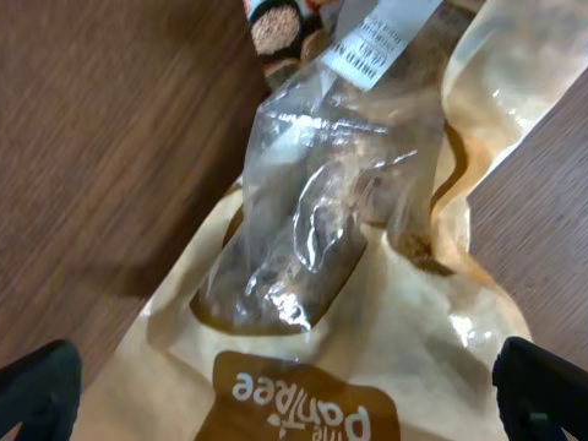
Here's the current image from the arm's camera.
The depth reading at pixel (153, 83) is 150 millimeters.
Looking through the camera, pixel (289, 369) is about 130 millimeters away.
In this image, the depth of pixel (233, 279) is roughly 134 millimeters.
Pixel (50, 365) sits 75 millimeters from the camera.
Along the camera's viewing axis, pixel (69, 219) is 159 millimeters out.
